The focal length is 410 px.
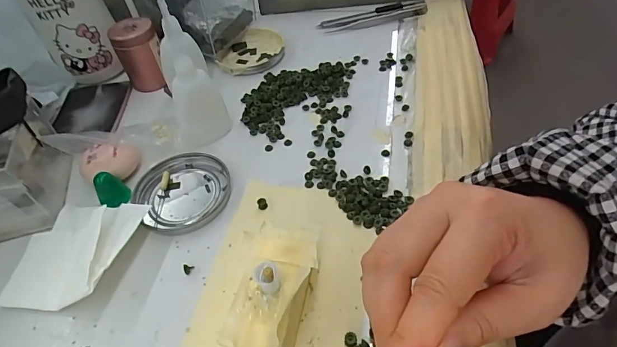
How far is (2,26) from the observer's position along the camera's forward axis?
0.421 m

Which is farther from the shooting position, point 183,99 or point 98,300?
point 183,99

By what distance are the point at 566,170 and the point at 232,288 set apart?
211 millimetres

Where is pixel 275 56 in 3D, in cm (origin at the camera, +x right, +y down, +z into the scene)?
(-3.7, -13.0, 45.5)

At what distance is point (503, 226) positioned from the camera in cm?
16.7

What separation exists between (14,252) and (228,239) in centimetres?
16.9

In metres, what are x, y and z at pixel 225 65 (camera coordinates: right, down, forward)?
(-0.091, -0.119, 0.451)

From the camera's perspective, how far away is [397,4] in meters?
0.494

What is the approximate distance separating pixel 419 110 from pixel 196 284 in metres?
0.238

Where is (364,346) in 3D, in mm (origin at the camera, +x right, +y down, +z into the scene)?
(33, 101, 242)

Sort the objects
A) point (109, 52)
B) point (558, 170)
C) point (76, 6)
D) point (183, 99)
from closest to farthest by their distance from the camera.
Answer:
point (558, 170), point (183, 99), point (76, 6), point (109, 52)

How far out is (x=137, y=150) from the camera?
349 mm

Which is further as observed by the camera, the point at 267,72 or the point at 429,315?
the point at 267,72

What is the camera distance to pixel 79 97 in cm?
44.5

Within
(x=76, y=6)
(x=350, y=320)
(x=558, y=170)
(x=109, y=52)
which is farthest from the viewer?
(x=109, y=52)

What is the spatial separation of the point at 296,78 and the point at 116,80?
20.5 cm

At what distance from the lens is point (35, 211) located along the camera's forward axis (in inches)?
12.46

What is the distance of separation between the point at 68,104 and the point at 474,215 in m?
0.431

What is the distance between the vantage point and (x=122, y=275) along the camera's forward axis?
294 mm

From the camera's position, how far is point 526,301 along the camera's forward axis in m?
0.170

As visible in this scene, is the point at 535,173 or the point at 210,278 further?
the point at 210,278

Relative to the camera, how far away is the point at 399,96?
39.2 centimetres

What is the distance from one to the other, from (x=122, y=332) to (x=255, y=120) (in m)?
0.208
